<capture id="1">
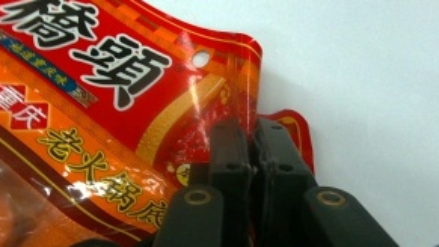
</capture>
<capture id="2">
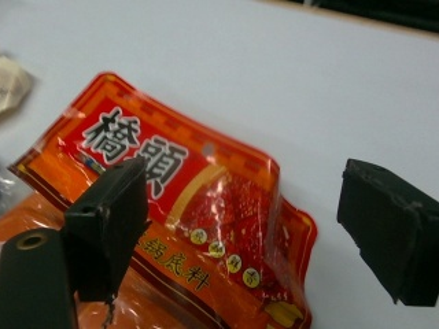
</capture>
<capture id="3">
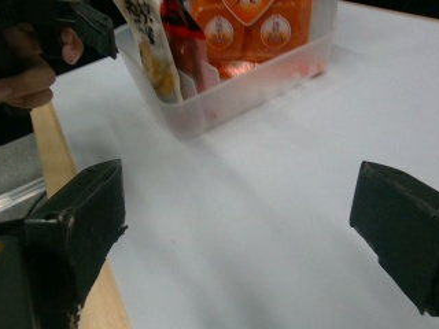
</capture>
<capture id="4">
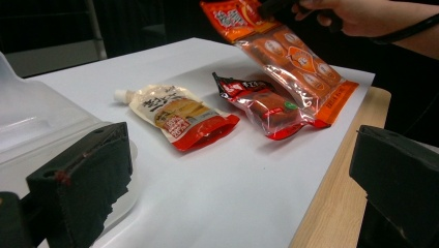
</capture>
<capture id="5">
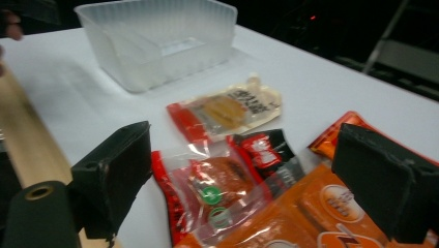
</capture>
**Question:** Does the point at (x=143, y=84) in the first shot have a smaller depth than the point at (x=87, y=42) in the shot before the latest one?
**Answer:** yes

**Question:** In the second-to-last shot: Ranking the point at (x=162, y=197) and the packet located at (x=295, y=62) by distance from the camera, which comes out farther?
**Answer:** packet located at (x=295, y=62)

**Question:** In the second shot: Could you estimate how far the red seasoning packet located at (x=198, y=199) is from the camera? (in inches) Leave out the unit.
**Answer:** 6.2

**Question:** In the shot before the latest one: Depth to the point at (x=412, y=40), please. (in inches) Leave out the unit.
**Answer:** 13.5

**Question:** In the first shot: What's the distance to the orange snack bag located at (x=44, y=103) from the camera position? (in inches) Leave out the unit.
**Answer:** 3.8

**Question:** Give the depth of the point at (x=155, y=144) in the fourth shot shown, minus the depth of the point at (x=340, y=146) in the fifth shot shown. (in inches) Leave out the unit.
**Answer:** 6.5

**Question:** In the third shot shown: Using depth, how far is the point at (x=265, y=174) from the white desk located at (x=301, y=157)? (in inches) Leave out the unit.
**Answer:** 1.5

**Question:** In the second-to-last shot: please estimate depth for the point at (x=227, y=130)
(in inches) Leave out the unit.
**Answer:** 10.5

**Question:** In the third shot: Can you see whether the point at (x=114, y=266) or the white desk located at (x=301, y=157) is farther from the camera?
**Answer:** white desk located at (x=301, y=157)

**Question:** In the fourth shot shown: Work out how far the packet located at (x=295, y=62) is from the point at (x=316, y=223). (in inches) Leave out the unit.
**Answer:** 9.9

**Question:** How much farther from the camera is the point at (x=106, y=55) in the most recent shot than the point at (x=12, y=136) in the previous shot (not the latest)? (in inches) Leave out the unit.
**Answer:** 2.4

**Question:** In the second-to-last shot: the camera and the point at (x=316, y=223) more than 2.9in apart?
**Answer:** yes

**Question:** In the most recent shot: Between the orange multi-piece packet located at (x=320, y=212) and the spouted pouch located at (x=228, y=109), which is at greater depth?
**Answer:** spouted pouch

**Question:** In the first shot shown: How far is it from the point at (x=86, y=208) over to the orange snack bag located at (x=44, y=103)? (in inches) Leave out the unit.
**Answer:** 1.3

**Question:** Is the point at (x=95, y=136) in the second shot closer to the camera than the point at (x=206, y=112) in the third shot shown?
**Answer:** yes

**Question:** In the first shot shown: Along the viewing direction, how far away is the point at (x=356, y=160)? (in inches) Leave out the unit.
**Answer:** 4.6

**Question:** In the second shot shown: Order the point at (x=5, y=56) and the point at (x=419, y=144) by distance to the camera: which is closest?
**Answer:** point at (x=419, y=144)

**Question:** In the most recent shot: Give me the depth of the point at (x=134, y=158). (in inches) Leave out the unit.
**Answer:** 2.9

